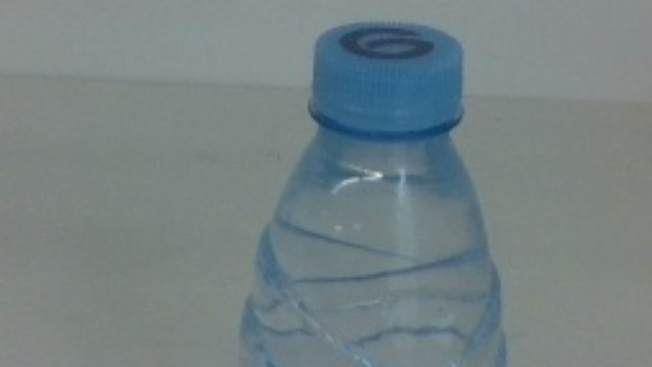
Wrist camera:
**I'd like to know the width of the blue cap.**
~29 mm.

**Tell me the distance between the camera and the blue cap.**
~229 mm.

